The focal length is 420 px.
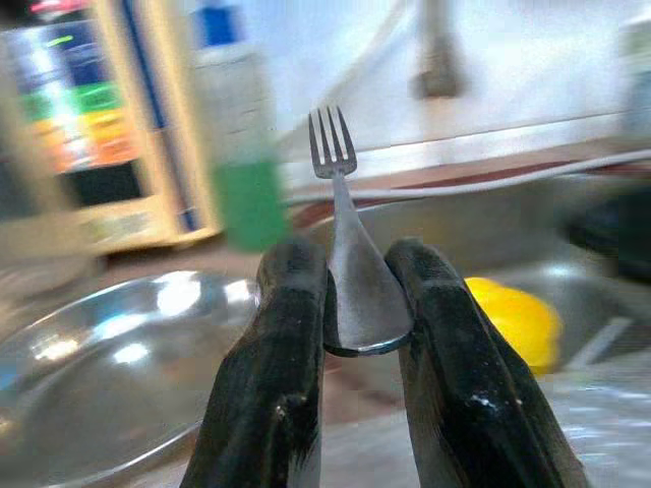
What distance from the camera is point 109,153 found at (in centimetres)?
32.8

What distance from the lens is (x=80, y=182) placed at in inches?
13.15

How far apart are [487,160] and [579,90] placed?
164 millimetres

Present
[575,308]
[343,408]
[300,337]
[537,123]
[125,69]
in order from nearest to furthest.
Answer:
[300,337]
[343,408]
[125,69]
[575,308]
[537,123]

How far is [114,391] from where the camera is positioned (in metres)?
0.229

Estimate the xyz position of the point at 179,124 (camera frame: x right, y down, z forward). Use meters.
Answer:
(-0.119, -0.097, 0.329)

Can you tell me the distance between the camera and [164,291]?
0.281m

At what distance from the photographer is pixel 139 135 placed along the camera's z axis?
327mm

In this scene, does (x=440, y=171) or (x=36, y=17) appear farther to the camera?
(x=440, y=171)

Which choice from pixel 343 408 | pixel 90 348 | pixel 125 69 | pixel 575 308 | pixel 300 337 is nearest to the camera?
pixel 300 337

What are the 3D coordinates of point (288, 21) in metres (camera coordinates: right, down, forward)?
(-0.045, -0.263, 0.478)

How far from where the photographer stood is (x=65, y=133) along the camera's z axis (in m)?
0.317

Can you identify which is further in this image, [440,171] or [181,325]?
[440,171]

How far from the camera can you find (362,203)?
49.1cm

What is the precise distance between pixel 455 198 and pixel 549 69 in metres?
0.243

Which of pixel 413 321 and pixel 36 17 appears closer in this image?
pixel 413 321

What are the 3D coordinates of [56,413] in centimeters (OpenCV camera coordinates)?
(-14.5, 9.1, 21.8)

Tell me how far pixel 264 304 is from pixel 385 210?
42.5 cm

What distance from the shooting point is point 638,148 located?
1.645 ft

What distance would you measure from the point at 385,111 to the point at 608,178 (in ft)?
0.936

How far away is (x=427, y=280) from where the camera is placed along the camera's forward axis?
8.2 cm

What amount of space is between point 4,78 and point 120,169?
0.301ft

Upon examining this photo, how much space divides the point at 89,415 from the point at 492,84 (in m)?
0.570
